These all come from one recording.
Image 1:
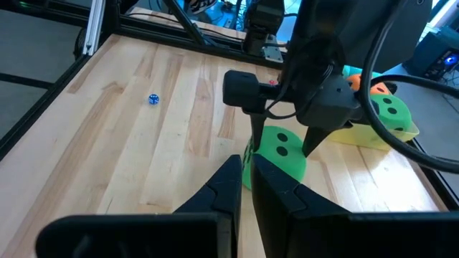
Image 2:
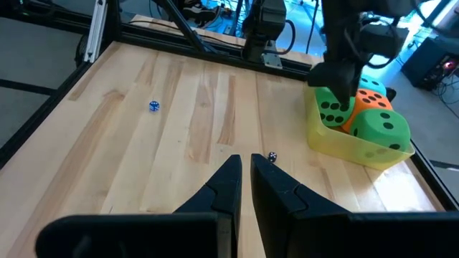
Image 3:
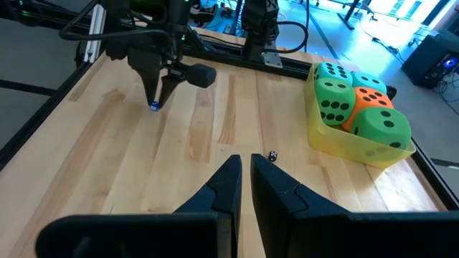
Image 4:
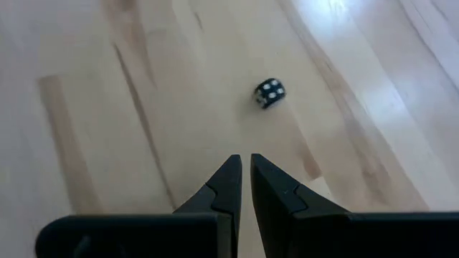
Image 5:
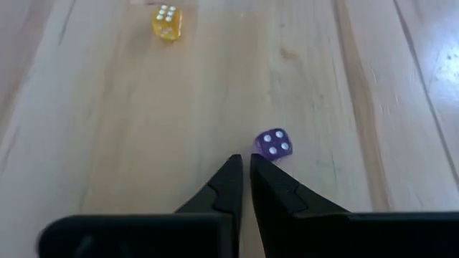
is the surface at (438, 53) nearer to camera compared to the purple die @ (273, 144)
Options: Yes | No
No

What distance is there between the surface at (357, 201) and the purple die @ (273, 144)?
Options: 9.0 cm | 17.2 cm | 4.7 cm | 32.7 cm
4.7 cm

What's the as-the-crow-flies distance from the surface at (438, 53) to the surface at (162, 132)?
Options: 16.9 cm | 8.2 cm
16.9 cm

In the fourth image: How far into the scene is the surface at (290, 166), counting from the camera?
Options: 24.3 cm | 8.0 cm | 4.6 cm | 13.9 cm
13.9 cm

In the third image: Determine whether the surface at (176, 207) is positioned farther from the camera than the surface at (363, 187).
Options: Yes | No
No

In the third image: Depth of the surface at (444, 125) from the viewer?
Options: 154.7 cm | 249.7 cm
249.7 cm

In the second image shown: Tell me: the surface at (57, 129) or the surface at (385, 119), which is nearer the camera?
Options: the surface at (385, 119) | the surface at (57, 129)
the surface at (57, 129)

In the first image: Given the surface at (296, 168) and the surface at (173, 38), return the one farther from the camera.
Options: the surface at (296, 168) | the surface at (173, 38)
the surface at (173, 38)

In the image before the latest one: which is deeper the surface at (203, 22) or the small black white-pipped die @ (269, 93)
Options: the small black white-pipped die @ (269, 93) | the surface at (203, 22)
the surface at (203, 22)

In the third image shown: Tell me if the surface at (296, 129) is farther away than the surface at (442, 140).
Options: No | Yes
No

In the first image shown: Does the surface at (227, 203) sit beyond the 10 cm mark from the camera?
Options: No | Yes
No

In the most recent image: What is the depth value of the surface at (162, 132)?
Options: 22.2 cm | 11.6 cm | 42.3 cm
11.6 cm

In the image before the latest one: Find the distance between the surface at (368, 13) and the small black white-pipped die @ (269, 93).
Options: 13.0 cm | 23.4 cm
13.0 cm

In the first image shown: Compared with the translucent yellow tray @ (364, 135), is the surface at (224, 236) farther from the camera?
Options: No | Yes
No

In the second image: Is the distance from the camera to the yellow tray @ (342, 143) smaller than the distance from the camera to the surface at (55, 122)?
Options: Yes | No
No

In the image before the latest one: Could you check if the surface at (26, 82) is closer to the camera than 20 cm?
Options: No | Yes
Yes

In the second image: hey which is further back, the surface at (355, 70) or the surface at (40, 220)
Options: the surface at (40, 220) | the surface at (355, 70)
the surface at (355, 70)

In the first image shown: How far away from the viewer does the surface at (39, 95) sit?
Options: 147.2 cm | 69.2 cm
147.2 cm

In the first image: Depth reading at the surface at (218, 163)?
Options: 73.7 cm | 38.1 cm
38.1 cm

